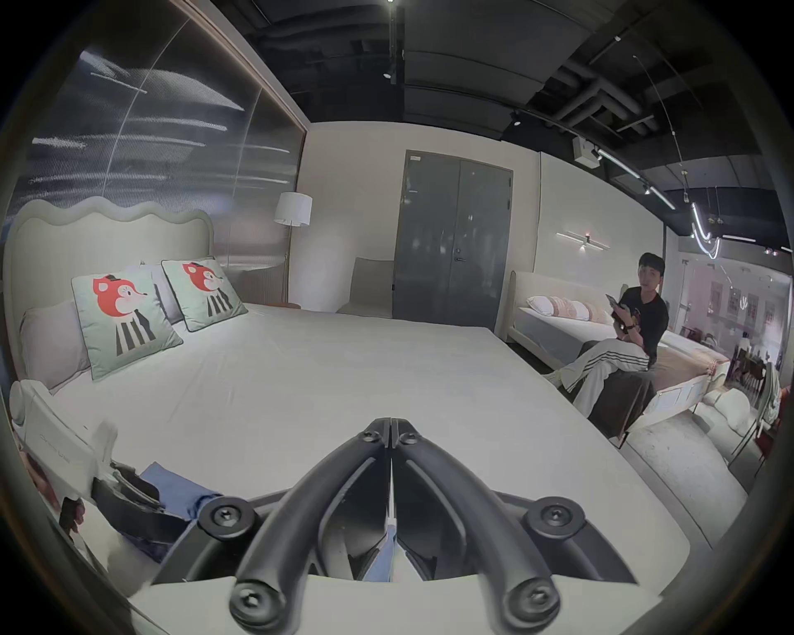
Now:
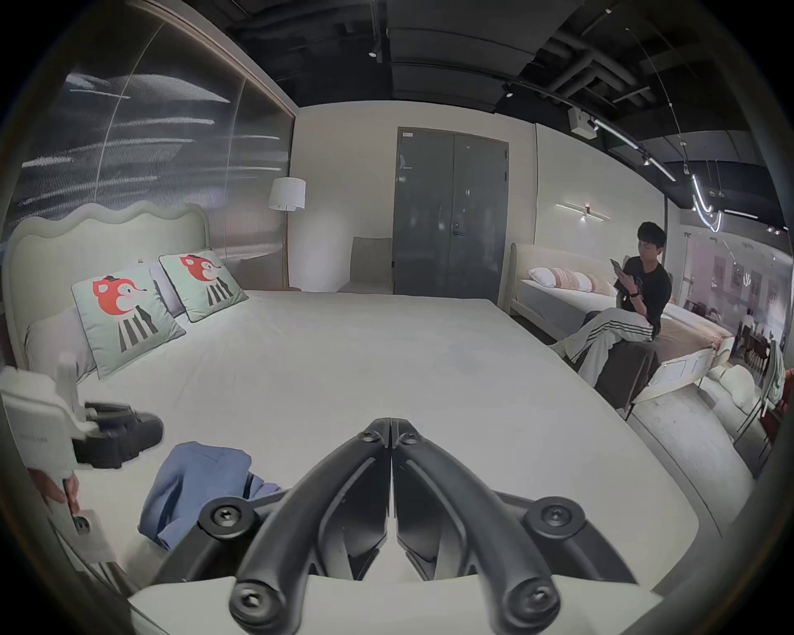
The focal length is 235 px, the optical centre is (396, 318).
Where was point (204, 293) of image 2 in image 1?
[205, 303]
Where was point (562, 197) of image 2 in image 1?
[563, 226]
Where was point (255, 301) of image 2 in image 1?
[254, 315]
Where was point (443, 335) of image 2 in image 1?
[443, 364]
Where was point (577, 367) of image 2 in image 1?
[572, 397]
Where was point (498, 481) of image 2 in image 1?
hidden
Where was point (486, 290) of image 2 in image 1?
[484, 315]
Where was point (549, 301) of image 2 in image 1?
[547, 330]
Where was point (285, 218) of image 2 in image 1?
[289, 232]
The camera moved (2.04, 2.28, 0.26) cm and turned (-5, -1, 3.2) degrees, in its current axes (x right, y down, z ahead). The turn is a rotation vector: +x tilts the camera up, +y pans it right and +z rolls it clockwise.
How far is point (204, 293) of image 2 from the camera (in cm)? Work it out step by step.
Match in image 1: (205, 303)
Lens distortion: too large to triangulate
Estimated depth ≈ 88.9 cm
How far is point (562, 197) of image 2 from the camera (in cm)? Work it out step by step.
Match in image 1: (563, 226)
Lens distortion: too large to triangulate
Estimated depth ≈ 248.4 cm
